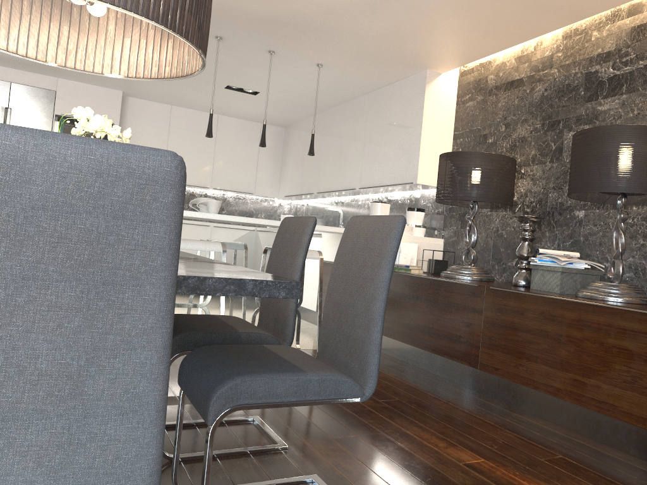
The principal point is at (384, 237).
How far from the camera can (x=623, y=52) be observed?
3625 millimetres

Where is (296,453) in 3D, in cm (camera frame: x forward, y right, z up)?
(225, -36, -87)

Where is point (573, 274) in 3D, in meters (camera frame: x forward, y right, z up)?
(3.32, 1.13, -0.22)

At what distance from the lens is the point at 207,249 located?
143 inches

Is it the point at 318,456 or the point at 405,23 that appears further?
the point at 405,23

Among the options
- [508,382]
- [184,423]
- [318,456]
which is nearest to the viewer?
[318,456]

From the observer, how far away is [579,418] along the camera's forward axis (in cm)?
286

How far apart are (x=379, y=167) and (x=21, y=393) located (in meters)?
4.93

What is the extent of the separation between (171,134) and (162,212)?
23.5ft

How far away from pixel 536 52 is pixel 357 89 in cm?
213

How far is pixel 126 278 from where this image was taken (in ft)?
2.62

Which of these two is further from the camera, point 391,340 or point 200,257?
point 391,340

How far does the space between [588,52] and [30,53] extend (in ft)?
11.0

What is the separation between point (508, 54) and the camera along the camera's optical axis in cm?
459

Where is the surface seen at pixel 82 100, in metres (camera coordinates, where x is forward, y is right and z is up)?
(6.62, -3.59, 1.63)

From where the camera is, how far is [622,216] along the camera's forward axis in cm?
310

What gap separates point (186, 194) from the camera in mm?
7794

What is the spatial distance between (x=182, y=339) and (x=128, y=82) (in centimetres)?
533

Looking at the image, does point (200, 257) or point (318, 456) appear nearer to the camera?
point (200, 257)

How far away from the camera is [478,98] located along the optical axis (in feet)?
16.0

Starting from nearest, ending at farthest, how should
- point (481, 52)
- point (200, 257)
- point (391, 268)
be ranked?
point (391, 268)
point (200, 257)
point (481, 52)

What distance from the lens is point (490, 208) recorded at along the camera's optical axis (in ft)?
14.8

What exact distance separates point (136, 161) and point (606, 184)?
2643mm
